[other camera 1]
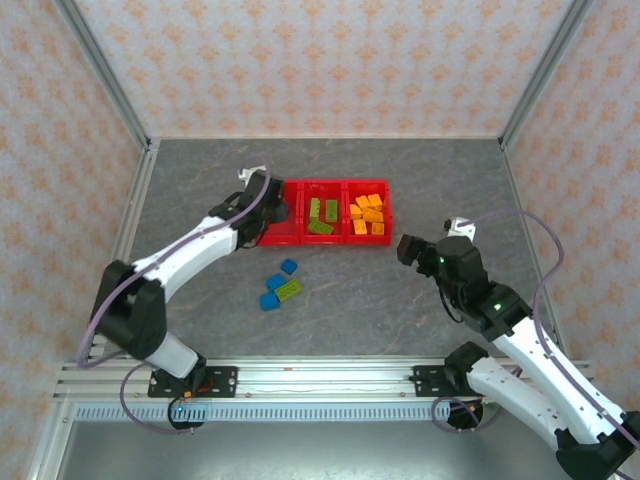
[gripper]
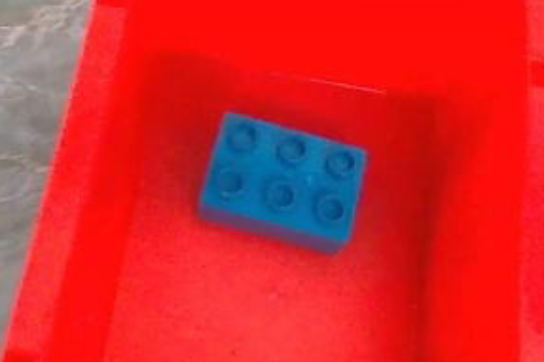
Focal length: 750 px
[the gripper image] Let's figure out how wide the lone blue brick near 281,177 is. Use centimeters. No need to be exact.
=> Approximately 3 centimetres
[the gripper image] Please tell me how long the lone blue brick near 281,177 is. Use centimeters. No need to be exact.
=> Approximately 5 centimetres
